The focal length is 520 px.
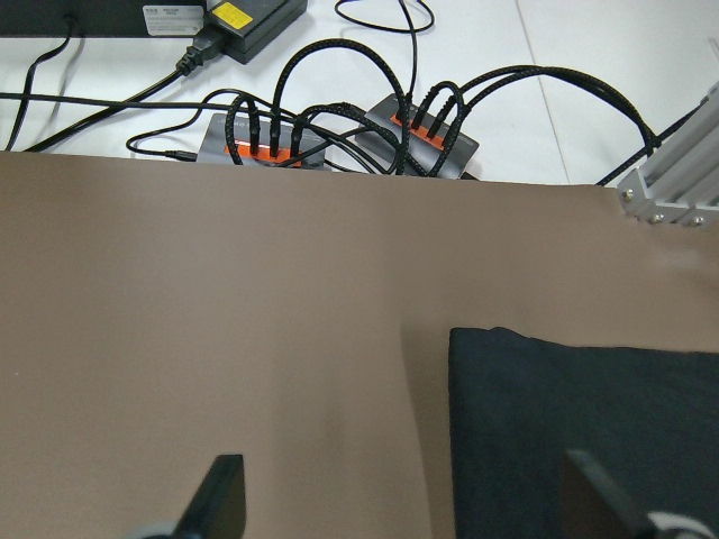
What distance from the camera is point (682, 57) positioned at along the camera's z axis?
570 millimetres

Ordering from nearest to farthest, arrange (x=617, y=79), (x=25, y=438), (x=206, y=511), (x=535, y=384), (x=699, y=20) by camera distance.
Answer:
1. (x=206, y=511)
2. (x=25, y=438)
3. (x=535, y=384)
4. (x=617, y=79)
5. (x=699, y=20)

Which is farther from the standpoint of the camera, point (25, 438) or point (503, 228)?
point (503, 228)

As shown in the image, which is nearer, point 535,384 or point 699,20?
point 535,384

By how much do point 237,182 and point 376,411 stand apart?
0.16 m

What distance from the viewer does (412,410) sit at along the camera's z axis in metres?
0.27

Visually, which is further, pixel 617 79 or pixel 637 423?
pixel 617 79

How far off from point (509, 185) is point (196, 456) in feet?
0.83

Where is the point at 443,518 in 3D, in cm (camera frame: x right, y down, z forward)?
(4.0, 11.8, 25.0)

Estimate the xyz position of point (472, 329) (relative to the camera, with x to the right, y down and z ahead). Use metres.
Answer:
(0.064, 0.033, 0.299)

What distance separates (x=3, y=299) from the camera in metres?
0.26

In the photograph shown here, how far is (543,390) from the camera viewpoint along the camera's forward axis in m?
0.29

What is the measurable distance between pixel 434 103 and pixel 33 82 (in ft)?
1.06

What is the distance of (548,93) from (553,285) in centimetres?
26.2

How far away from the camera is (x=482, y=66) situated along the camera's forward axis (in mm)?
502

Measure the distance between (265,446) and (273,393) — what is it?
0.03 meters

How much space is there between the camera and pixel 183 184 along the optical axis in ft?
1.02

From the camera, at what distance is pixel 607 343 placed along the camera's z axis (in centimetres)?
31.5

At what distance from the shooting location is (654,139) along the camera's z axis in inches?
15.35

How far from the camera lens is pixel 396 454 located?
260 millimetres

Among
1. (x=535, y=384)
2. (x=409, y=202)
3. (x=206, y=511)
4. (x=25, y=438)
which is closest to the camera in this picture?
(x=206, y=511)

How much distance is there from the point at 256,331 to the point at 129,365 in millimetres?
64

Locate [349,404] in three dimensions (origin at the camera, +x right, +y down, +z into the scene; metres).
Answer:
(-0.005, 0.068, 0.269)
